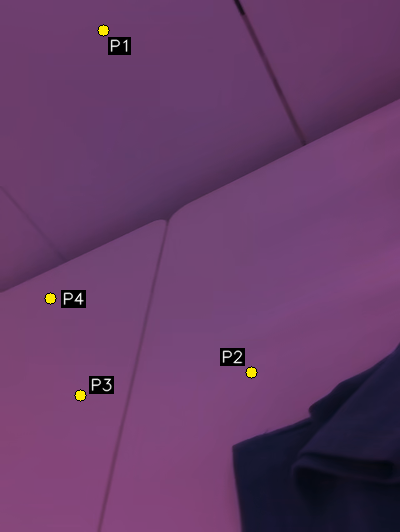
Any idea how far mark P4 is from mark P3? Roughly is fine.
Just about 24 centimeters.
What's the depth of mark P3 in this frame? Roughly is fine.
Looks like 45 centimeters.
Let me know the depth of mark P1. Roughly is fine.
About 59 centimeters from the camera.
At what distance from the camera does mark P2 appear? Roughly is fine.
The depth is 36 centimeters.
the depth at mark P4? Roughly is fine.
Looks like 66 centimeters.
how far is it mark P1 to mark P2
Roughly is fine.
They're about 44 centimeters apart.
